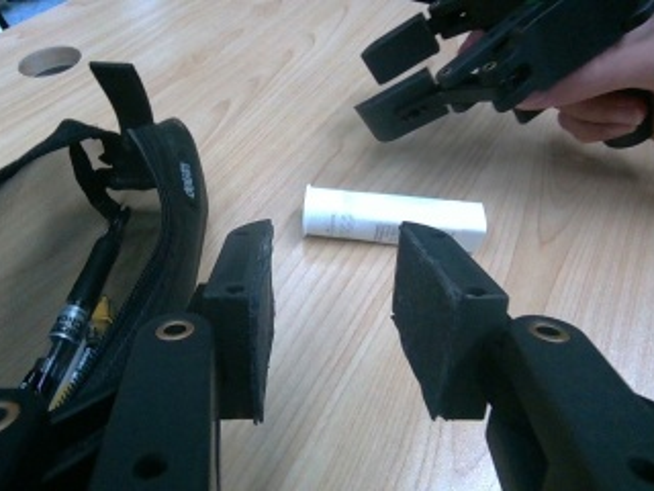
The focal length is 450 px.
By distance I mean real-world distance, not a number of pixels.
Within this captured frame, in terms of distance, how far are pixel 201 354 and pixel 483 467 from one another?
0.471 ft

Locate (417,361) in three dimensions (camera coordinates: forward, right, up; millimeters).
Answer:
(93, 19, -24)

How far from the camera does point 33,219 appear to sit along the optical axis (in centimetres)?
23.7

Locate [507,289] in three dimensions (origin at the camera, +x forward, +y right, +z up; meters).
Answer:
(0.219, 0.086, -0.021)

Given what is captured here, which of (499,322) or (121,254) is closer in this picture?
(499,322)

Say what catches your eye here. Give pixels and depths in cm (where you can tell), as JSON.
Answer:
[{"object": "white tube", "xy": [393, 217]}, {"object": "pen", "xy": [80, 299], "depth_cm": 19.1}]

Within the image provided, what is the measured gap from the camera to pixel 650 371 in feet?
0.64

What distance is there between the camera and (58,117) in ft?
0.98

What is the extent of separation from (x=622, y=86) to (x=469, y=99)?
7.0 cm

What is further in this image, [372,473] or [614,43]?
[614,43]

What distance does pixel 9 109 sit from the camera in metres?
0.30

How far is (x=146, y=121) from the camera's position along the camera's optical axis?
0.21 m

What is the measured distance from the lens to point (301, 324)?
202 millimetres

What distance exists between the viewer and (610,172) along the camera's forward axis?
10.81 inches

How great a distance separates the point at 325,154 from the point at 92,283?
154 millimetres

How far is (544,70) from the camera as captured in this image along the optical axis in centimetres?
19.5

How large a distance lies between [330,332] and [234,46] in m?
0.27
